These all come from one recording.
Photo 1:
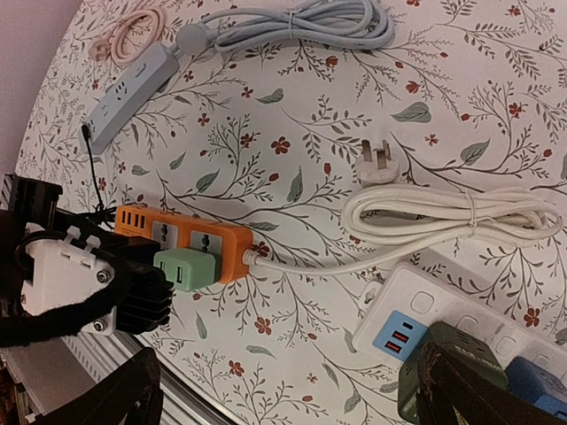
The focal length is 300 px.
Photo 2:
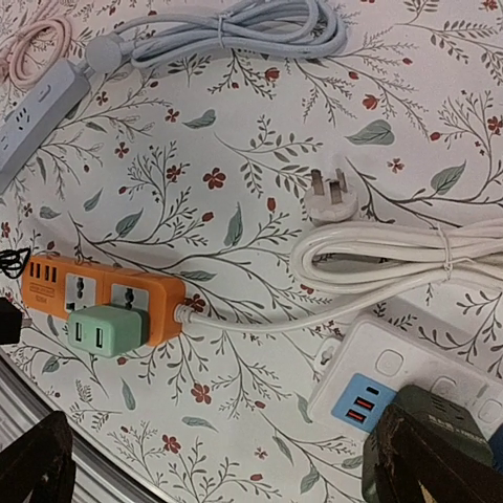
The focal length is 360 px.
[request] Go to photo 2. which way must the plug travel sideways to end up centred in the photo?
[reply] left
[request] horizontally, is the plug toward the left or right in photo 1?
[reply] right
